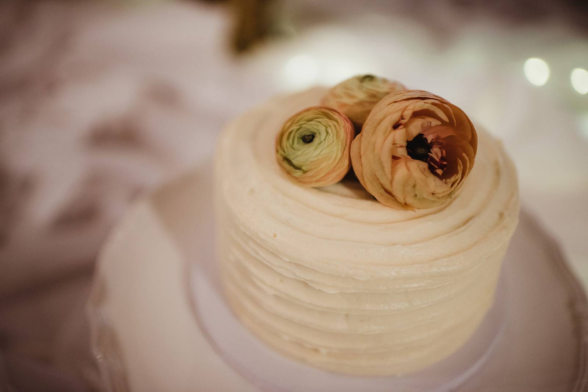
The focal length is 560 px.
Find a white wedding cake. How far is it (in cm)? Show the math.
Pixel: (355, 254)
Edges: (217, 219), (494, 290)
Apparent span = √((494 - 217)² + (290 - 219)²) = 286 px
Actual span ≈ 15.1 cm
Distance from the camera = focal length × actual span / apparent span = 560 × 15.1 / 286 = 29.6 cm
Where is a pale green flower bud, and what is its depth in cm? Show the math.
Pixel: (315, 146)
Edges: (298, 183), (333, 109)
Apparent span = √((333 - 298)² + (183 - 109)²) = 82 px
Actual span ≈ 4.2 cm
Distance from the camera = focal length × actual span / apparent span = 560 × 4.2 / 82 = 28.7 cm
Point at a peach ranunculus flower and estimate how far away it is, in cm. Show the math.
Pixel: (414, 149)
Edges: (359, 179), (471, 121)
Apparent span = √((471 - 359)² + (179 - 121)²) = 126 px
Actual span ≈ 6.0 cm
Distance from the camera = focal length × actual span / apparent span = 560 × 6.0 / 126 = 26.7 cm
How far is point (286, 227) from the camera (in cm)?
28.9
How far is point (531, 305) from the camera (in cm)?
36.5
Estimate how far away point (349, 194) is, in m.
0.30
